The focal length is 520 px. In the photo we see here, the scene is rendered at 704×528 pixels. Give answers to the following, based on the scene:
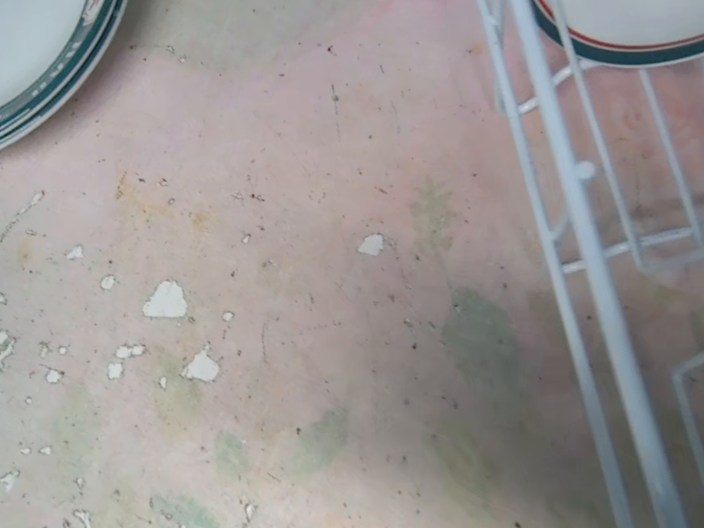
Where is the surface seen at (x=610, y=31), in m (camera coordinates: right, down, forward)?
(0.108, -0.089, 0.225)

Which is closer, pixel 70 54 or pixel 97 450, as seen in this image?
pixel 97 450

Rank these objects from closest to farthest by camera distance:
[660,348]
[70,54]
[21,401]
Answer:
[660,348] → [21,401] → [70,54]

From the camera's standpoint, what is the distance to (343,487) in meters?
0.215

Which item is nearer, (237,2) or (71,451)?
(71,451)

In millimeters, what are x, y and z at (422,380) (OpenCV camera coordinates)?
(32, 49, 224)

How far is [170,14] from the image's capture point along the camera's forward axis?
0.971ft

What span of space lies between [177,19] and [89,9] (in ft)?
0.139

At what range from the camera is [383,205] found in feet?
0.820

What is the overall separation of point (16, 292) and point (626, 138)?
301 mm

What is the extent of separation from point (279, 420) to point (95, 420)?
87 millimetres

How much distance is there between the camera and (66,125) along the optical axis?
0.933 feet

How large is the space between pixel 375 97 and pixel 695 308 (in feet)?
0.561

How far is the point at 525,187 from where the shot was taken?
0.244 m

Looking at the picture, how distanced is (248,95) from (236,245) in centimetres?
7.5

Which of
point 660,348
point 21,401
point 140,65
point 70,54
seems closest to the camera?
point 660,348

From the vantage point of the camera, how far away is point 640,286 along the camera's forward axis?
0.226m

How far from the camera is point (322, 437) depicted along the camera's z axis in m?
0.222

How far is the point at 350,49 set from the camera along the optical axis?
276mm

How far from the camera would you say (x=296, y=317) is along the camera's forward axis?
0.239 m

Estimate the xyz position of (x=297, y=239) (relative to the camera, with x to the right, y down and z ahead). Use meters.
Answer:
(-0.025, -0.009, 0.250)

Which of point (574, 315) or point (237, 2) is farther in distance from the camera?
point (237, 2)

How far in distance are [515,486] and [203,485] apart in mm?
135
